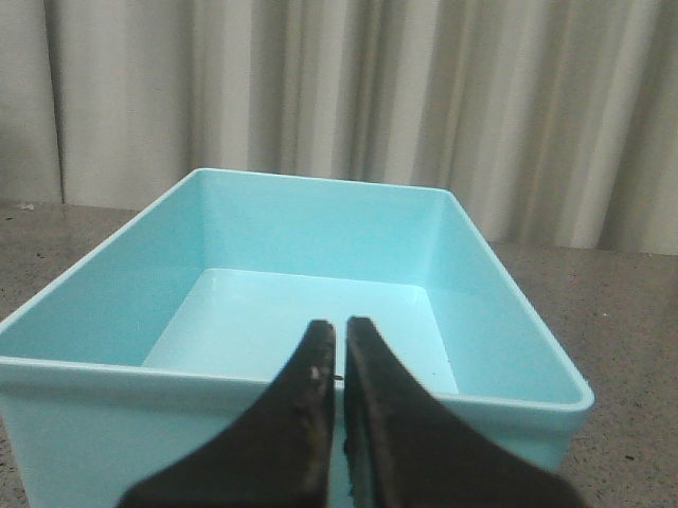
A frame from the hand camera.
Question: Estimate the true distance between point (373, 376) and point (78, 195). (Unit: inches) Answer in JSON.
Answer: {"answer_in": 26}

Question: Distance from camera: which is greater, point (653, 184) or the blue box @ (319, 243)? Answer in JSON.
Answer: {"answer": "point (653, 184)"}

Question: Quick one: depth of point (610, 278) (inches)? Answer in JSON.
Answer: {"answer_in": 24}

